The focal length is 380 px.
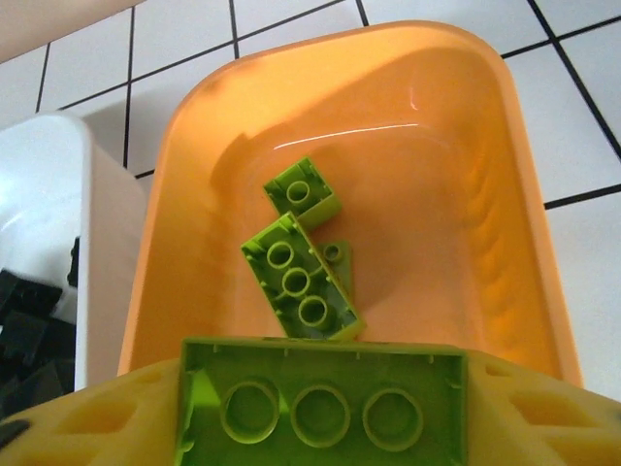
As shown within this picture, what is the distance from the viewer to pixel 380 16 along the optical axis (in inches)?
10.62

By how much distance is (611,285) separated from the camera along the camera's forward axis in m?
0.173

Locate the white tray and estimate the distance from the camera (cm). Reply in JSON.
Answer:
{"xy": [58, 194], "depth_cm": 28.4}

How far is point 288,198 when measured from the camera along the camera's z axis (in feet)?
0.678

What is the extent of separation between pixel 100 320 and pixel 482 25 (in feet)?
0.914

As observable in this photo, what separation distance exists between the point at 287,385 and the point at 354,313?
84 millimetres

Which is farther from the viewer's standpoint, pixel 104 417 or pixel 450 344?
pixel 450 344

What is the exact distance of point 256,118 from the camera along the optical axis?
22.2 centimetres

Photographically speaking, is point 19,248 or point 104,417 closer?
point 104,417

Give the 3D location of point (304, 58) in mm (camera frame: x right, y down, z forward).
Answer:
(-3, -89, 191)

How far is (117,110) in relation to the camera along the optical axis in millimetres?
315

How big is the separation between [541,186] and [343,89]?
116mm

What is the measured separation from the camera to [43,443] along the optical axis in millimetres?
58

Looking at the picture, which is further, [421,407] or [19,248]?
[19,248]

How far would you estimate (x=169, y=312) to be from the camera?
0.581 ft

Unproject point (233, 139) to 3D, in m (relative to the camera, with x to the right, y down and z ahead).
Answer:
(-0.045, -0.058, 0.226)

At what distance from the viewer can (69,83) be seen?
347 mm

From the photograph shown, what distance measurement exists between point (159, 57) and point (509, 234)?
309mm

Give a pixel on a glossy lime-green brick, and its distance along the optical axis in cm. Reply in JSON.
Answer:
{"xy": [320, 408], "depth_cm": 7.9}
